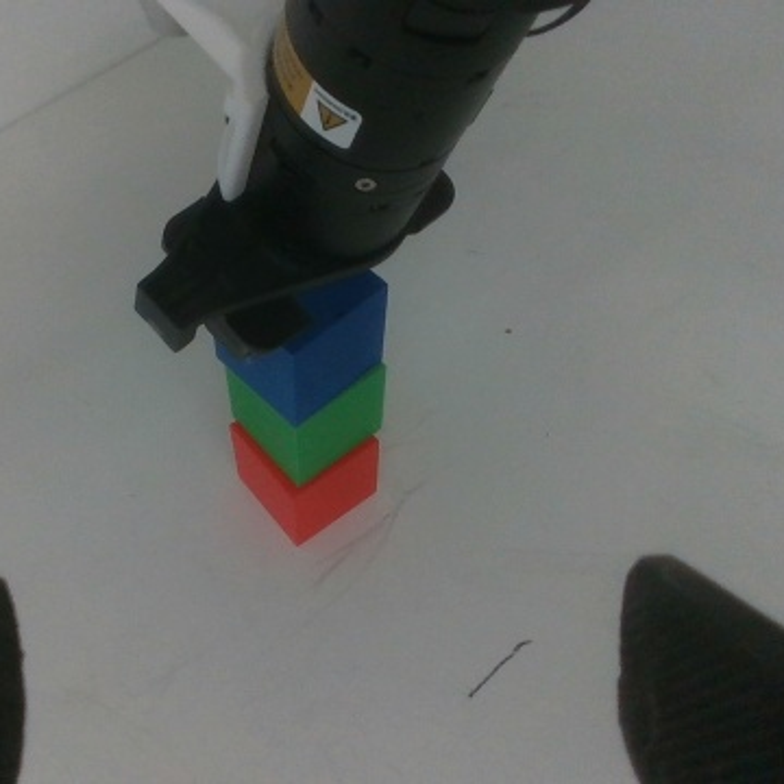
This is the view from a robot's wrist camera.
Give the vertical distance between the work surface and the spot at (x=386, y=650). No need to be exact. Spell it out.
zero centimetres

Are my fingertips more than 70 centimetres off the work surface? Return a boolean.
false

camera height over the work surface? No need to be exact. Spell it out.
forty-four centimetres

